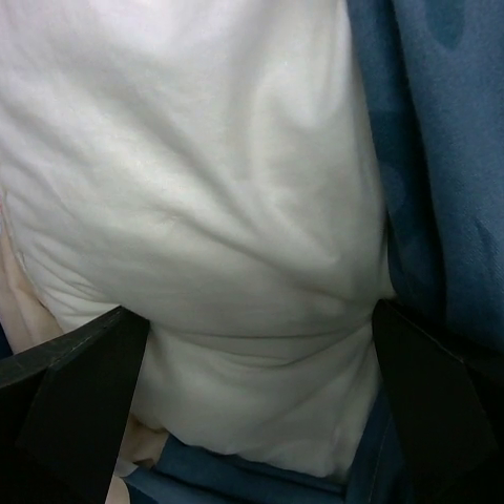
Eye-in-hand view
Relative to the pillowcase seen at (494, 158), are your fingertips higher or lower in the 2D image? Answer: lower
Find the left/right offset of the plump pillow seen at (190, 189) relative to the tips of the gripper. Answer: left: 15 mm
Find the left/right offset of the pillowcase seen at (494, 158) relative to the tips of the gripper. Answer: right: 51 mm
